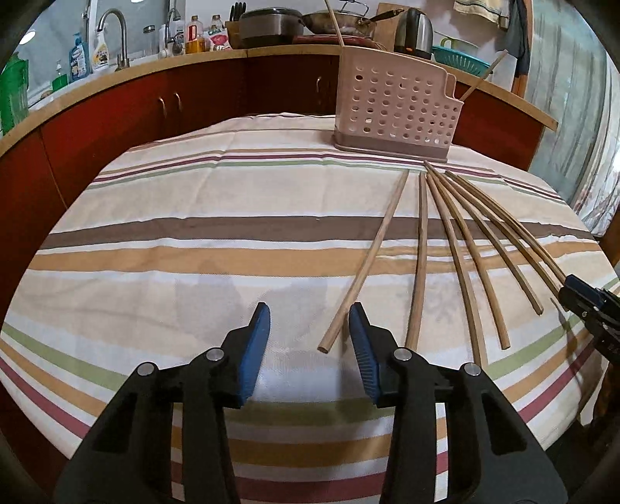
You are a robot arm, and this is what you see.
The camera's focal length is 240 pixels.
**Judge whether the pink perforated holder located at <391, 105> lies more than 0.4 m away from the camera.**
No.

**Judge whether the point at <445, 310> lies more than 0.06 m away from the camera.**
Yes.

**Judge whether the striped tablecloth located at <194, 233> lies more than 0.3 m away from the camera.**
No.

